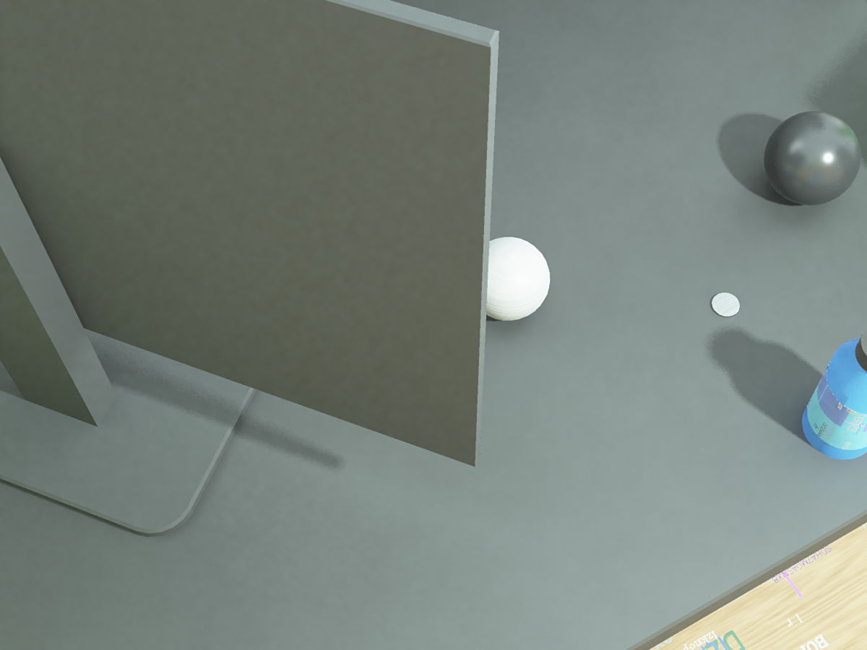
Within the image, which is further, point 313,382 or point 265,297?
point 313,382

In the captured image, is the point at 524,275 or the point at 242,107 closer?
the point at 242,107

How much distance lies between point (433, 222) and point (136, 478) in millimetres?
372

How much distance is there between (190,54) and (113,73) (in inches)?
1.96

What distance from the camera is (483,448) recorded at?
0.844m

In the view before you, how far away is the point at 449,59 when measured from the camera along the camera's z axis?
17.72 inches

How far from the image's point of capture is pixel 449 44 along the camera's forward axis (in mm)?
444

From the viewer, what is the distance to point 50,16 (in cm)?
52.1

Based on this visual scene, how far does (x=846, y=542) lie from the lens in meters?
1.483

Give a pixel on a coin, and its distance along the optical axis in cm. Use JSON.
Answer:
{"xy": [725, 305], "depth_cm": 89.5}

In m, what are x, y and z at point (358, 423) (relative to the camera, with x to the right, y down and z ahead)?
(-0.043, 0.057, 0.746)

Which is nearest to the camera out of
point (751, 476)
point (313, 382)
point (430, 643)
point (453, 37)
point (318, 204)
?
point (453, 37)

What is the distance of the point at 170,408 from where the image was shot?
0.851 m

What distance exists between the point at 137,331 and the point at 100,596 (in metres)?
0.172

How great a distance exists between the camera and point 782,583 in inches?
57.45

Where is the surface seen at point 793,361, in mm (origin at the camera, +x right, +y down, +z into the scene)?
(244, 25, 874)

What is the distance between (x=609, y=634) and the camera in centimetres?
78.0

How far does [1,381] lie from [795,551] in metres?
0.529
